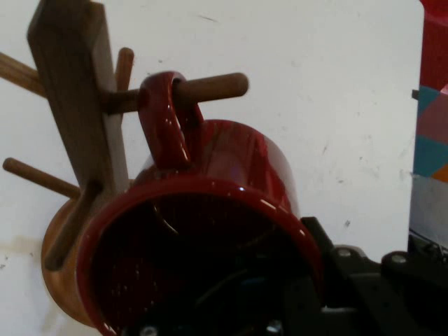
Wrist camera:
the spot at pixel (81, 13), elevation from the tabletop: 326 mm.
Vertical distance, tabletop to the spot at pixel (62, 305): 17 mm.
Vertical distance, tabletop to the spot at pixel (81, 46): 320 mm.
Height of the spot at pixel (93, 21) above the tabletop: 323 mm.
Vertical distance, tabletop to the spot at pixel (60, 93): 294 mm.
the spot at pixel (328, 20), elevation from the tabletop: 0 mm.
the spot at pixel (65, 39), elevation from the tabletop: 323 mm.
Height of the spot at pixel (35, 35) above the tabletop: 322 mm.
